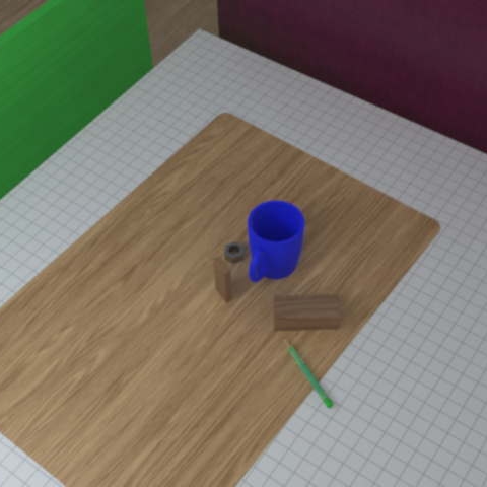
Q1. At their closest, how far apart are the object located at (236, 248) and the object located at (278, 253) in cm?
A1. 1.2

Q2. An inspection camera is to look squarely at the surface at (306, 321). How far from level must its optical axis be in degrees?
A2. 2

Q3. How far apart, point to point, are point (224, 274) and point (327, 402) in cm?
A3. 20.4

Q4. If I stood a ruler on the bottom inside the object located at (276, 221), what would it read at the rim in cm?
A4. 8.1

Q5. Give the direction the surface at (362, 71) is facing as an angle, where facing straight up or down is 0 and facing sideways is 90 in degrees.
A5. 90

